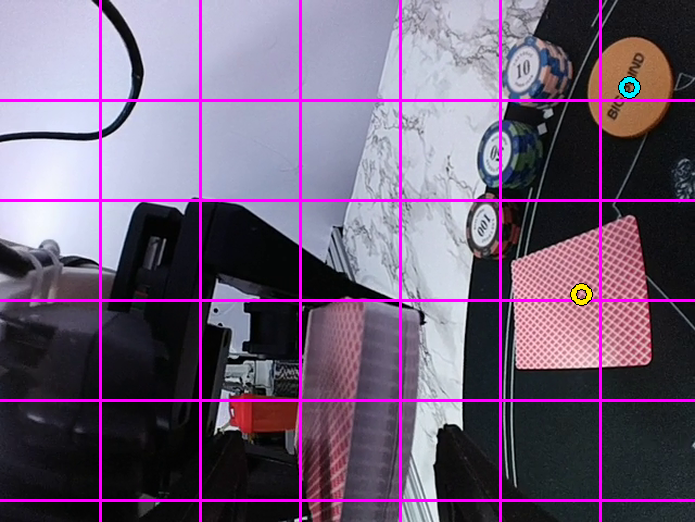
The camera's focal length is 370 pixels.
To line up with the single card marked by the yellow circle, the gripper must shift right.
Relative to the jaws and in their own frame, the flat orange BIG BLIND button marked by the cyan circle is 12.8 cm right, 10.3 cm up and 7.8 cm forward.
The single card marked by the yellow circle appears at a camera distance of 15.1 cm.
